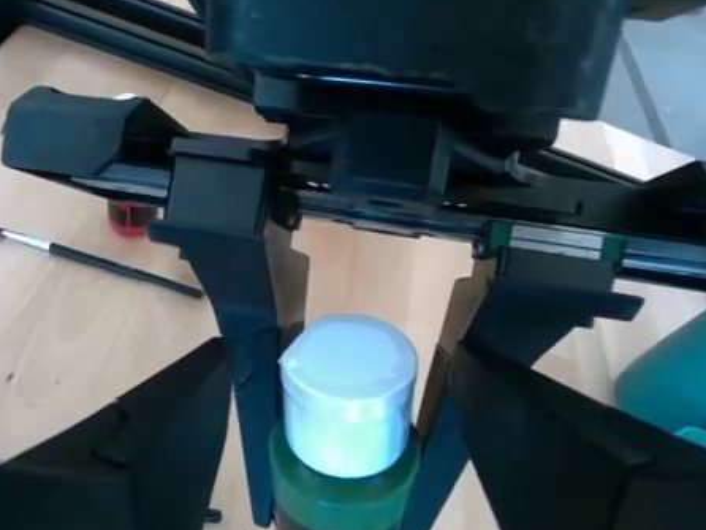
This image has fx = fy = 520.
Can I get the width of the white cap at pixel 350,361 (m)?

Approx. 0.024 meters.

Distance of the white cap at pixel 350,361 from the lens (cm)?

Approx. 9.9 centimeters.

